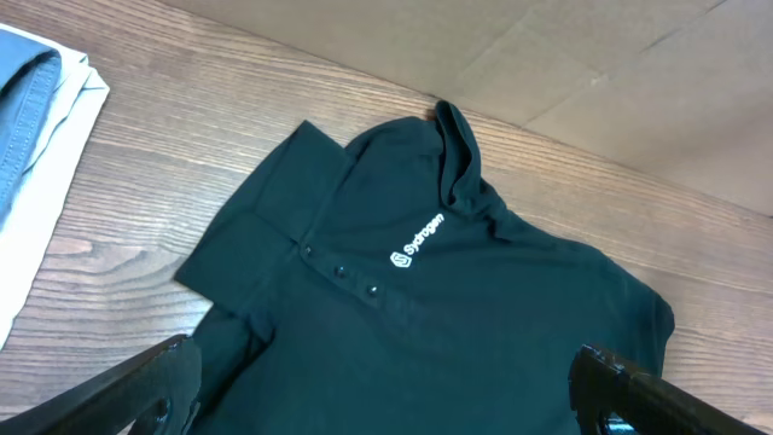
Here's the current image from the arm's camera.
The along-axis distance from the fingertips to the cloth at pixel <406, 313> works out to 26.0 centimeters.
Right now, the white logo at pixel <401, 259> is 33.2 centimeters from the gripper tips.
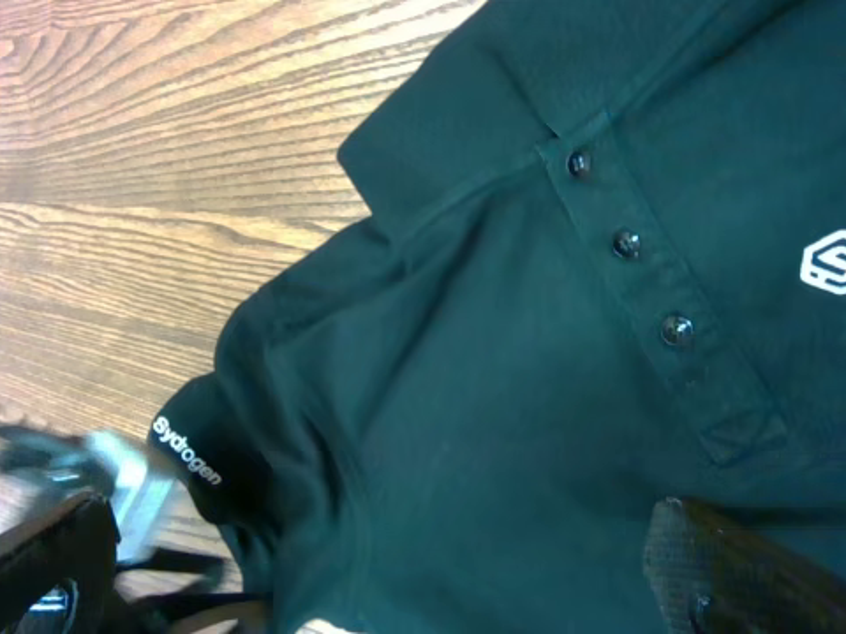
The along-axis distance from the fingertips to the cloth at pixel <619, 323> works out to 11.9 centimeters.
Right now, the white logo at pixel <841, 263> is 17.7 centimeters from the gripper tips.
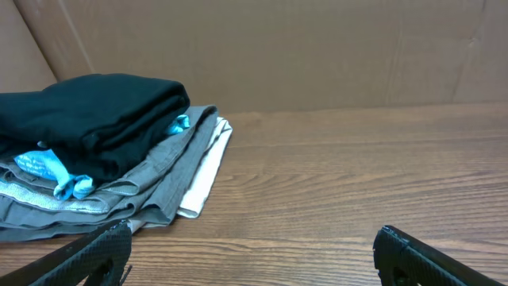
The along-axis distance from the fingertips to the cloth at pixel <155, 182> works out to 19.6 centimeters.
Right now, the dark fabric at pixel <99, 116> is 30.2 centimeters from the gripper tips.
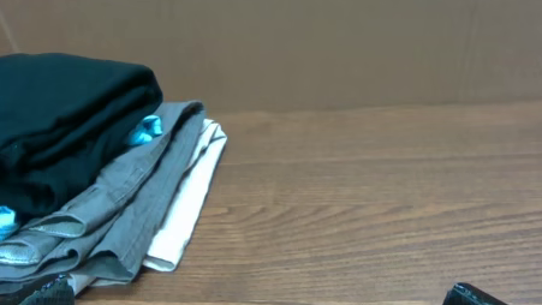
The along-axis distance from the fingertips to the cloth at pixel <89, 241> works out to 16.5 centimeters.
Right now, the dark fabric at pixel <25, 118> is 30.2 centimeters from the gripper tips.
